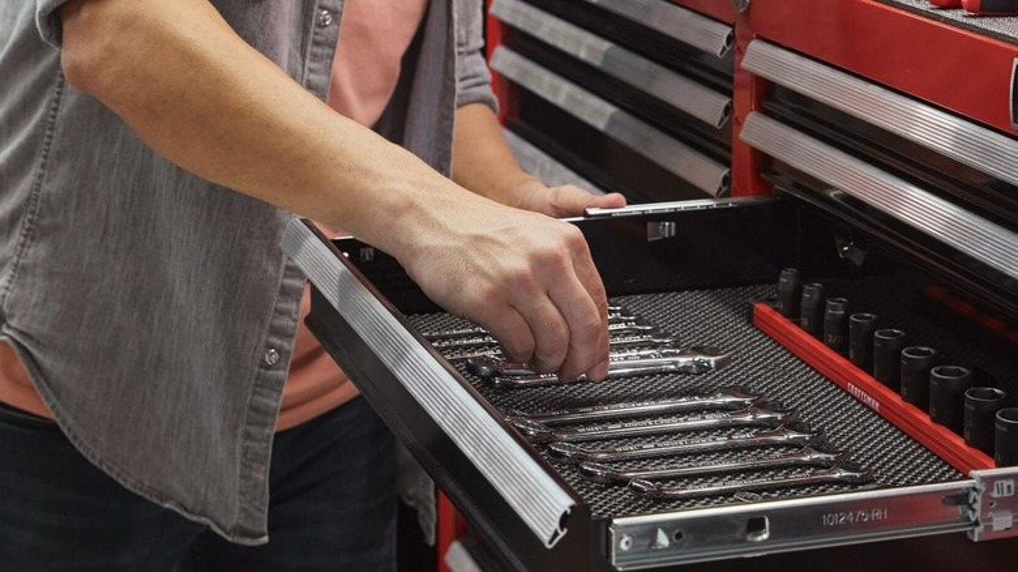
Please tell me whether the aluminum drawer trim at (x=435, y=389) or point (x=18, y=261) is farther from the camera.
Point (x=18, y=261)
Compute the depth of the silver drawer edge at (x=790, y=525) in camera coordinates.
Around 1.58 metres
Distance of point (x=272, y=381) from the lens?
Around 2.31 metres
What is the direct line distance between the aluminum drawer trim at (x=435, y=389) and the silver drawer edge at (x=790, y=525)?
Around 0.31 metres
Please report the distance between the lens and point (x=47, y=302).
Around 2.30 metres
